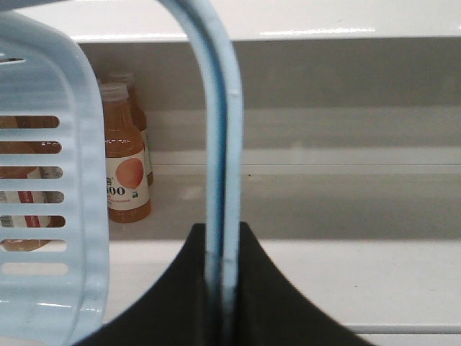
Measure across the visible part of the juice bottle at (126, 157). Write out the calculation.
True size ≈ 20.8 cm
Edges: (122, 83), (130, 222)
Size in the image = √((130 - 122)² + (222 - 83)²) = 139 px
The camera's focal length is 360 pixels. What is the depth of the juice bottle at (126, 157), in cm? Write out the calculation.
Depth = focal length · true size / size in the image = 360 · 20.8 / 139 = 53.9 cm
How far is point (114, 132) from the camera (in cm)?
50.9
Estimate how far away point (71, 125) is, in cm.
23.1
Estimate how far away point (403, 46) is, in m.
0.554
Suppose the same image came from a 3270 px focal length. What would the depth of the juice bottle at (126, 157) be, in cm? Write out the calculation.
Depth = focal length · true size / size in the image = 3270 · 20.8 / 139 = 489.3 cm
